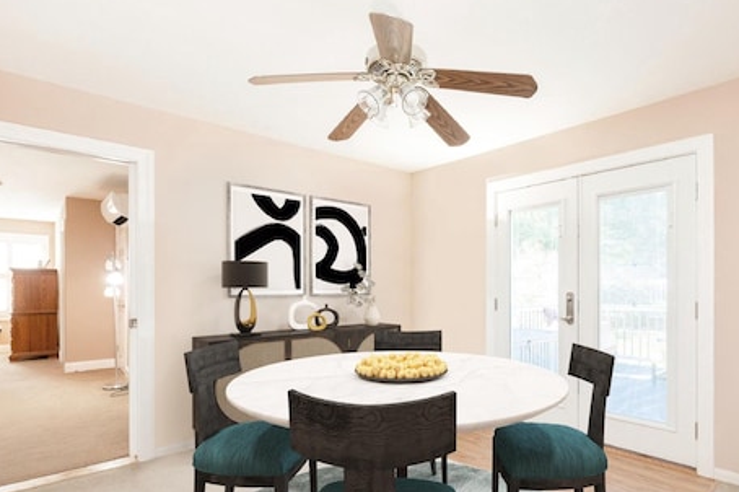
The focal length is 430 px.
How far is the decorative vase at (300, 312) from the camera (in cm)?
387.7
